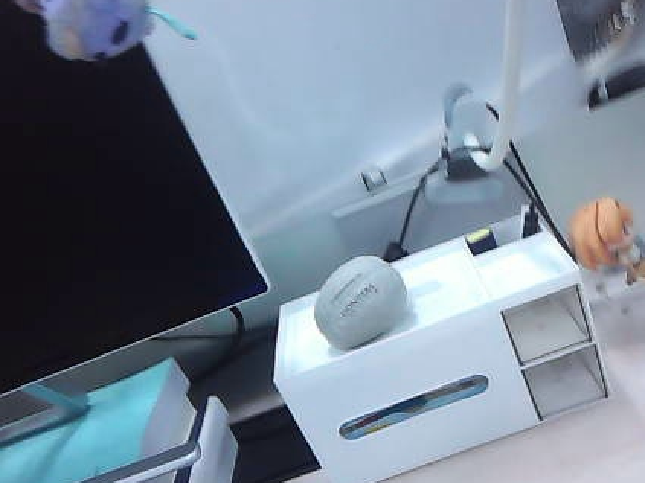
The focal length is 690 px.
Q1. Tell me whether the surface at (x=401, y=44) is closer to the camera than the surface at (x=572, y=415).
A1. Nope

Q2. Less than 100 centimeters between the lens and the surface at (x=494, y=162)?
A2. Yep

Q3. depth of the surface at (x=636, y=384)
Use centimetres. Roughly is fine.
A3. 53 centimeters, roughly.

